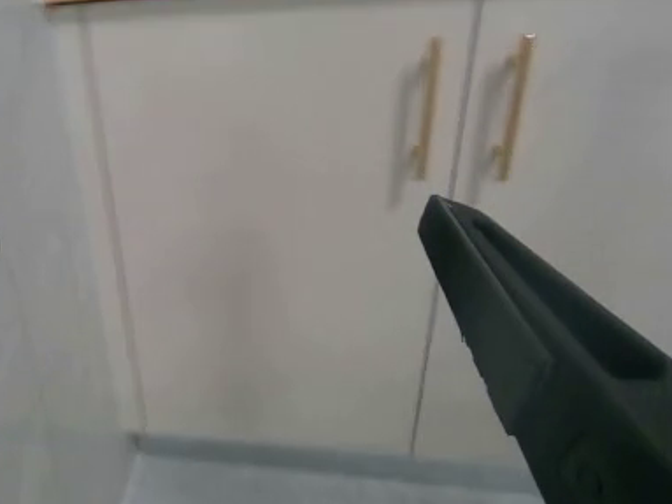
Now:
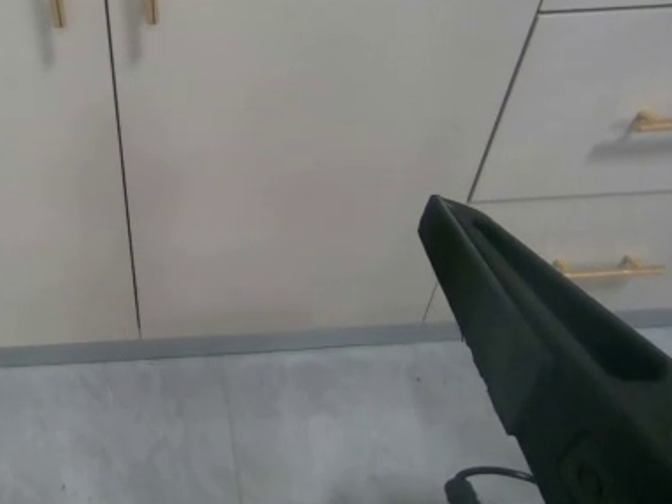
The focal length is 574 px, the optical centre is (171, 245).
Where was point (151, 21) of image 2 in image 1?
[500, 178]
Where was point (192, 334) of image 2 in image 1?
[461, 458]
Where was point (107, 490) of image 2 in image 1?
out of view
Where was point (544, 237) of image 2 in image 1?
out of view
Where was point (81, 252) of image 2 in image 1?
[376, 366]
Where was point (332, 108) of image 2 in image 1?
[651, 255]
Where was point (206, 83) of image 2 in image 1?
[531, 228]
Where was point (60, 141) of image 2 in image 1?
[387, 269]
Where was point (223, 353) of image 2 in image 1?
[478, 483]
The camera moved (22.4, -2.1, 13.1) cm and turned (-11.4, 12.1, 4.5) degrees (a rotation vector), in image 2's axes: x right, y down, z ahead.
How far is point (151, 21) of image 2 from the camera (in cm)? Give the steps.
In image 1: (500, 178)
Lens distortion: small
Without the rotation = (500, 178) rotated by (11.4, -12.1, -4.5) degrees = (355, 49)
Disparity in x = 355 − 151 = 204 px
Pixels from centre = 355 − 171 = 184 px
Depth = (focal length × move right − pixels from centre × move ahead) / disparity = (574 × 22.4 − 184 × 13.1) / 204 = (12857.6 − 2410.4) / 204 = 10447.2 / 204 = 51.2 cm
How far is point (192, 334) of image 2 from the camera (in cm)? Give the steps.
In image 1: (461, 458)
Lens distortion: small
Without the rotation = (461, 458) rotated by (11.4, -12.1, -4.5) degrees = (322, 308)
Disparity in x = 322 − 192 = 130 px
Pixels from centre = 322 − 171 = 151 px
Depth = (focal length × move right − pixels from centre × move ahead) / disparity = (574 × 22.4 − 151 × 13.1) / 130 = (12857.6 − 1978.1) / 130 = 10879.5 / 130 = 83.7 cm
